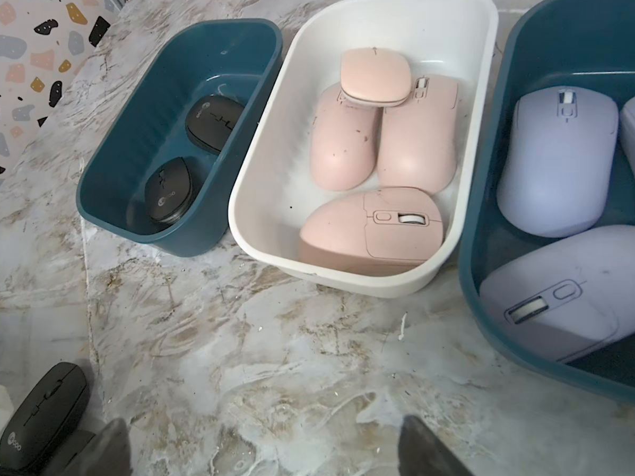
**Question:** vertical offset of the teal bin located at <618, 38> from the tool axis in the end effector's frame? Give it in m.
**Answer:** In the tool frame, the vertical correction needed to align with the teal bin located at <618, 38> is 0.091 m up.

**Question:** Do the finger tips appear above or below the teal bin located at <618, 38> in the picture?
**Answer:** The finger tips appear below the teal bin located at <618, 38> in the picture.

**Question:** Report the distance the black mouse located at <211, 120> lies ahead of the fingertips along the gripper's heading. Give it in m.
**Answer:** The black mouse located at <211, 120>: 0.327 m.

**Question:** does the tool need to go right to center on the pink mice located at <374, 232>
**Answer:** Yes.

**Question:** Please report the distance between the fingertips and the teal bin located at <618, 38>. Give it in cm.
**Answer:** Something like 33.9 cm.

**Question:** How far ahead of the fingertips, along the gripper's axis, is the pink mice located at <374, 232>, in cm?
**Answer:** I'd say 16.4 cm.

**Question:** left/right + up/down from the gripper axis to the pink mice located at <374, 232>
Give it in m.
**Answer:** The gripper should go 0.075 m right and 0.023 m down.

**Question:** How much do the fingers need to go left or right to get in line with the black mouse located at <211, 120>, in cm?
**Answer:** Probably 6.1 cm left.

